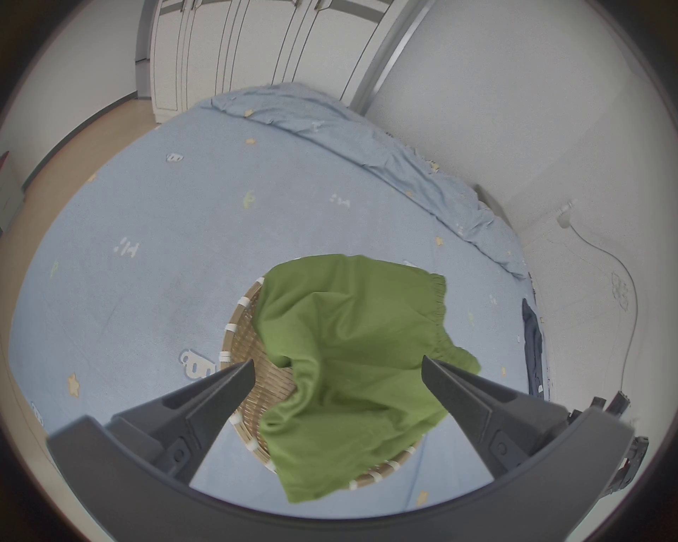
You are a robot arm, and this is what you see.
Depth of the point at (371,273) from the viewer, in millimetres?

about 217 millimetres

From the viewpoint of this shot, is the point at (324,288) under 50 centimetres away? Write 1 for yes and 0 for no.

1

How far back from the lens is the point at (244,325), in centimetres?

about 16 centimetres

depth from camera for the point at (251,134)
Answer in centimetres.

about 42 centimetres

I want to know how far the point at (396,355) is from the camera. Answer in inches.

about 8 inches

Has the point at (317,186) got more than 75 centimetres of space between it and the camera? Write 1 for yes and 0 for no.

0

